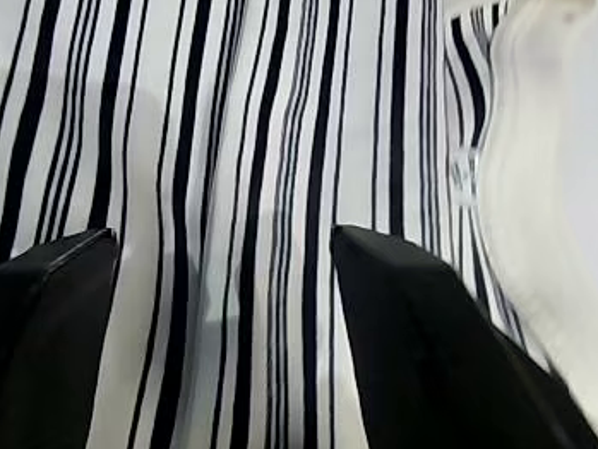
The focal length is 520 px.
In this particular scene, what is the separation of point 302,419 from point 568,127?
14.1 cm

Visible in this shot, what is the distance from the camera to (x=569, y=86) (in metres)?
0.203

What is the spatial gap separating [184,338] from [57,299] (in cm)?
6.0

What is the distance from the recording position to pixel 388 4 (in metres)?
0.180

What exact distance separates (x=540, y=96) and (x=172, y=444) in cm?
16.5

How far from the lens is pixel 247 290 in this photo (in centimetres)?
13.5

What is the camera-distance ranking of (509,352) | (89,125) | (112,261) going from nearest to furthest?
(509,352) → (112,261) → (89,125)

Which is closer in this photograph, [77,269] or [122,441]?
[77,269]

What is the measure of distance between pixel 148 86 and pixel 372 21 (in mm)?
80

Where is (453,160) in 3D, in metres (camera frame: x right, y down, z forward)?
(0.047, -0.020, 0.169)

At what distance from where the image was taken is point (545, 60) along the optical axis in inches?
7.84

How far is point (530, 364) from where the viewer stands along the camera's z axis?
6.6cm

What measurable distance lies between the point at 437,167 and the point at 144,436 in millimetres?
113

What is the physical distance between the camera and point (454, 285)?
74mm

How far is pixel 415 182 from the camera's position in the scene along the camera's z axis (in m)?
0.163

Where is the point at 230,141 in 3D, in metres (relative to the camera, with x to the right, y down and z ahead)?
(-0.019, -0.024, 0.145)

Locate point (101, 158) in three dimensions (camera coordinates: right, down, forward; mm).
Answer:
(-51, -17, 130)

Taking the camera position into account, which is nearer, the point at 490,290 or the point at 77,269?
the point at 77,269

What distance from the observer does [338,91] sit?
163 mm

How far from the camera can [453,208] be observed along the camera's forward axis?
0.164 meters

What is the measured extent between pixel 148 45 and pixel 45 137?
4.2 centimetres

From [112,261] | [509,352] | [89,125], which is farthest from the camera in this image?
[89,125]
